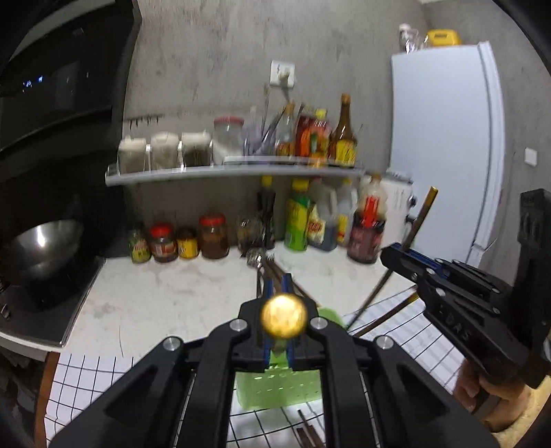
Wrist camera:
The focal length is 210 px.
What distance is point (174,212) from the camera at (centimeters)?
around 63.0 cm

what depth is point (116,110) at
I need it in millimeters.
around 408 mm

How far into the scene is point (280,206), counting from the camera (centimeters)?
around 73.3 cm

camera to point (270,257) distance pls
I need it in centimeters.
around 67.4 cm

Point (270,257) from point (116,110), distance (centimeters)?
around 67.6 cm

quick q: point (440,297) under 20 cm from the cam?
yes

